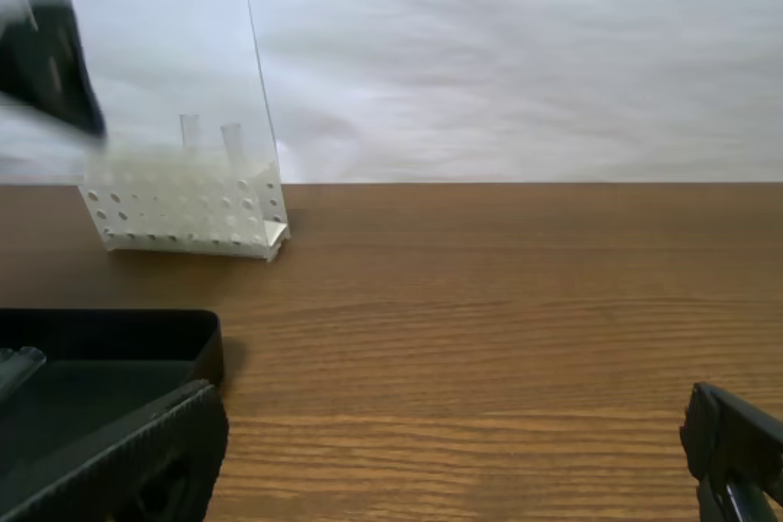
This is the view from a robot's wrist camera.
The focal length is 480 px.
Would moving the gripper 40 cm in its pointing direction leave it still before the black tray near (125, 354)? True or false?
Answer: False.
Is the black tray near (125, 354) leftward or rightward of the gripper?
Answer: Left.
